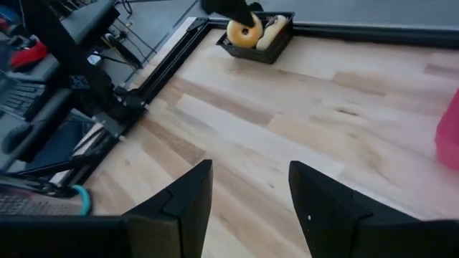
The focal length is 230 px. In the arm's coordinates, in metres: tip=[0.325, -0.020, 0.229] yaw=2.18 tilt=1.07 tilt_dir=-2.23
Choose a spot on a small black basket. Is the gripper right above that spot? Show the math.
Small black basket: at (267, 56)
Spot straight below the gripper: (335, 250)
Error right in the picture ≈ -0.039 m
Error up in the picture ≈ 0.366 m
Picture right, in the arm's axes = (cos(yaw), sin(yaw)) = (cos(2.18), sin(2.18)) = (-0.572, 0.820)
Picture up, in the arm's axes = (-sin(yaw), cos(yaw)) = (-0.820, -0.572)
Move = error right * picture right + error up * picture up = -0.039 * (-0.572, 0.820) + 0.366 * (-0.820, -0.572) = (-0.278, -0.241) m
New position = tip + move = (0.325, -0.020) + (-0.278, -0.241) = (0.047, -0.261) m
Length of the move = sqrt((-0.278)^2 + (-0.241)^2) = 0.368 m
Lined up (within 0.02 m)? 0.368 >= 0.02, so no
